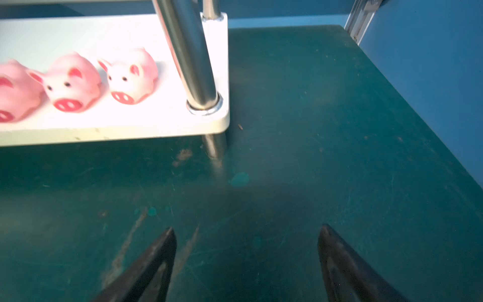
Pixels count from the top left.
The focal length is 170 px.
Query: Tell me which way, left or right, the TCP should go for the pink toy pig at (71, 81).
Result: Left
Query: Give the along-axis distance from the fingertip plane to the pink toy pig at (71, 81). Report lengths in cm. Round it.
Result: 7 cm
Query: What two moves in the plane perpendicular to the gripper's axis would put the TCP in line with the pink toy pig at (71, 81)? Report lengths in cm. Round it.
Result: 13 cm to the left, 7 cm up
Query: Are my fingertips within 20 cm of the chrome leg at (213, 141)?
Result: Yes
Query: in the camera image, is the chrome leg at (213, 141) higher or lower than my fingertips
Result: Higher
